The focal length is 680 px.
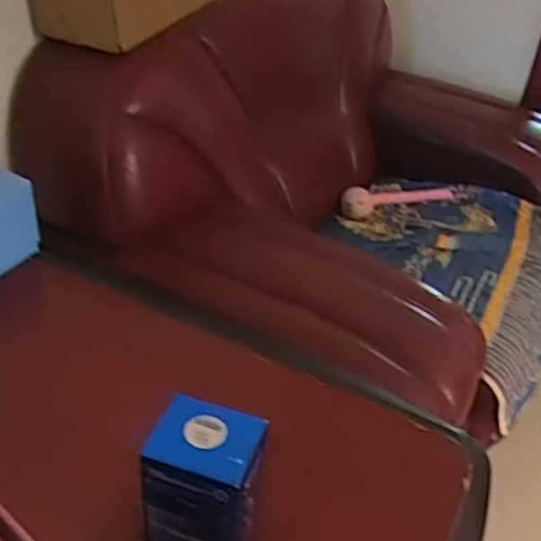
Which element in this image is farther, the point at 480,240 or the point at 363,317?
the point at 480,240

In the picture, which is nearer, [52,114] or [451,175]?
[52,114]

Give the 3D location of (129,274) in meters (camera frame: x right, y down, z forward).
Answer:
(-0.239, 0.007, 1.153)

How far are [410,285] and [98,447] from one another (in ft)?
2.235

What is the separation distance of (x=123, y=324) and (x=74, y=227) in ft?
1.566

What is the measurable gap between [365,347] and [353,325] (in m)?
0.043

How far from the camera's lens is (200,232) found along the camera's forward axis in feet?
3.959

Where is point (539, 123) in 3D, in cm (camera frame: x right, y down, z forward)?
(76.8, -41.8, 192.5)

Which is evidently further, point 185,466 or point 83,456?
point 83,456

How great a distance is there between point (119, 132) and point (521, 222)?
102.6 cm

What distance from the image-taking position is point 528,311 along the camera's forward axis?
1468 millimetres

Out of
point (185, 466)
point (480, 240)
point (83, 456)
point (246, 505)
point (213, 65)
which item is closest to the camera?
point (185, 466)

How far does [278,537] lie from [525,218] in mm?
1211

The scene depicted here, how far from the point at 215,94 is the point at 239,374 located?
0.747 meters

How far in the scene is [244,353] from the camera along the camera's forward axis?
0.783 m

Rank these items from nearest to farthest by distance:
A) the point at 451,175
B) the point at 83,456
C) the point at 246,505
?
the point at 246,505, the point at 83,456, the point at 451,175

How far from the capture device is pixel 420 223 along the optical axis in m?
1.698

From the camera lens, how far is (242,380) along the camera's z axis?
770 mm

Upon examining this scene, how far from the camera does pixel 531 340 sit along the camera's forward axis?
4.677 feet

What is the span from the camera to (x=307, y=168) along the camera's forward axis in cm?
183.4

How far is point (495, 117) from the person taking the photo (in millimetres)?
1907

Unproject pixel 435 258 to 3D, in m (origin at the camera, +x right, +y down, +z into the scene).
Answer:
(0.387, -0.028, 1.578)

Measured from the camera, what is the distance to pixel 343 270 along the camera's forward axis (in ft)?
4.006
